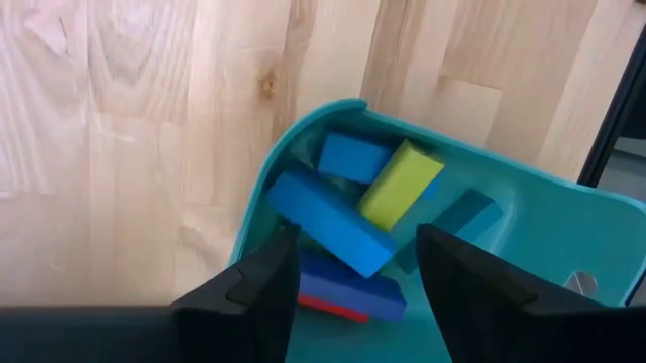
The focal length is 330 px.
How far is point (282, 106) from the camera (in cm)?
18.6
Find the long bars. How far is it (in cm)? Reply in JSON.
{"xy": [328, 222], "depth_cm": 17.7}
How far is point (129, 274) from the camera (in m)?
0.200
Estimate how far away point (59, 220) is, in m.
0.181
